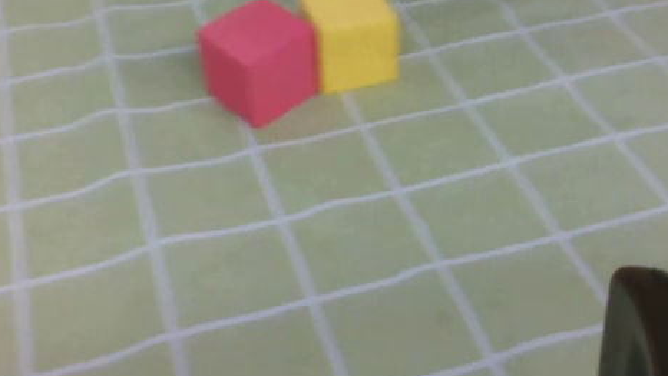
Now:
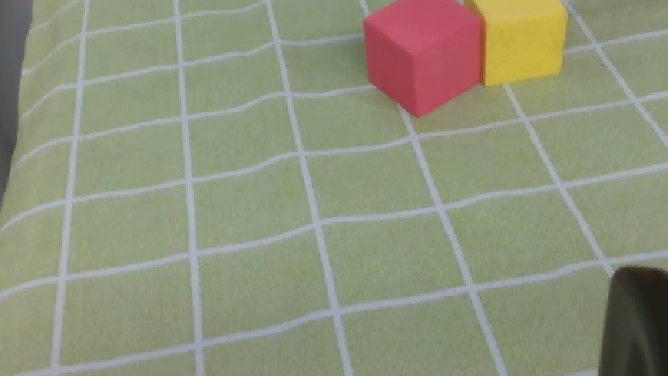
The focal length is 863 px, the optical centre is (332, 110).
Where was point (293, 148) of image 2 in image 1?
[127, 166]
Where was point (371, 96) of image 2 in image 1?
[209, 109]
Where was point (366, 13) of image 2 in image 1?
[202, 24]
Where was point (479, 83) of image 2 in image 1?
[317, 92]
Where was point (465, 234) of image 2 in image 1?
[305, 245]
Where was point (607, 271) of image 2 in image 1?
[442, 275]
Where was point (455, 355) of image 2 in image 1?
[296, 369]
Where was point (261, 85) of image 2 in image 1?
[93, 102]
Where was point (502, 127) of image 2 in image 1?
[341, 134]
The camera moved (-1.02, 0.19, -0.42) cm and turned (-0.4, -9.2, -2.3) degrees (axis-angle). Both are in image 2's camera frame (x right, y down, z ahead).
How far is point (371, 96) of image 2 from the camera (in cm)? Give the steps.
Same point in image 1: (209, 109)
Lens distortion: small
Without the rotation = (209, 109) rotated by (0.4, 9.2, 2.3) degrees = (349, 101)
Shift in x = 349 − 371 = -22 px
Pixels from centre = 349 − 332 = 17 px
Depth = (focal length × move right − pixels from centre × move ahead) ÷ shift = (863 × (-1.02) − 17 × (-0.42)) ÷ (-22) = (-880.26 − (-7.14)) ÷ (-22) = -873.12 ÷ (-22) = 39.7 cm
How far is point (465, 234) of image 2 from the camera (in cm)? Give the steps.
Same point in image 1: (305, 245)
Lens distortion: small
Without the rotation = (305, 245) rotated by (0.4, 9.2, 2.3) degrees = (439, 241)
Shift in x = 439 − 465 = -26 px
Pixels from centre = 439 − 332 = 107 px
Depth = (focal length × move right − pixels from centre × move ahead) ÷ shift = (863 × (-1.02) − 107 × (-0.42)) ÷ (-26) = (-880.26 − (-44.94)) ÷ (-26) = -835.32 ÷ (-26) = 32.1 cm
